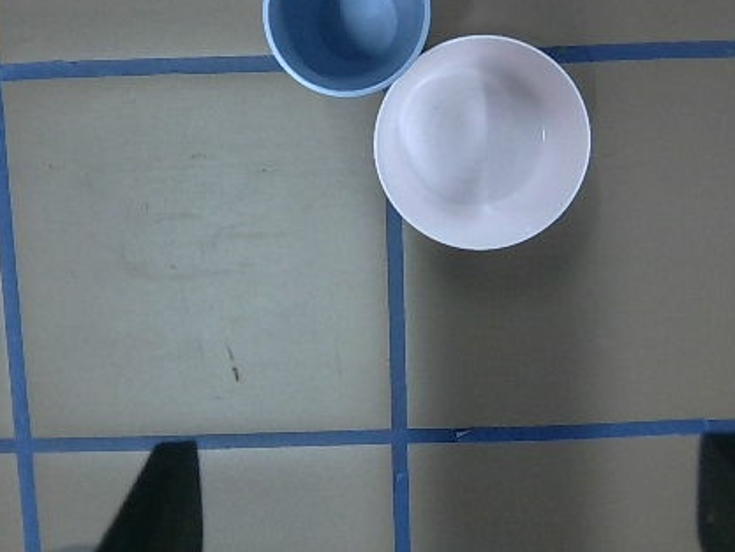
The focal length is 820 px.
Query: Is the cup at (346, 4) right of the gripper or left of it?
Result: Left.
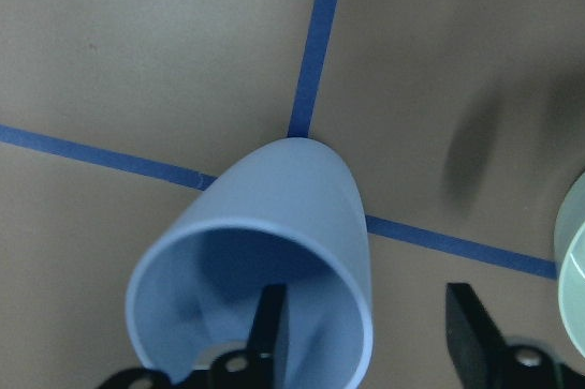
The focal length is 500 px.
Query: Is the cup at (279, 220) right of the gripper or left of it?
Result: Left.
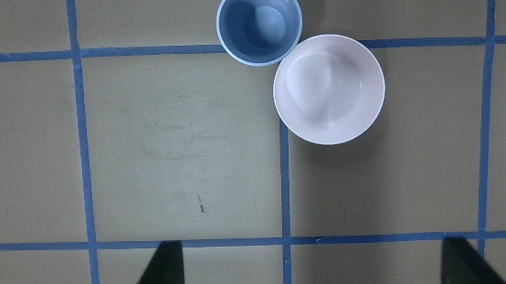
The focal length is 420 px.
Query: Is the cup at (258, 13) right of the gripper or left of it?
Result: Left.
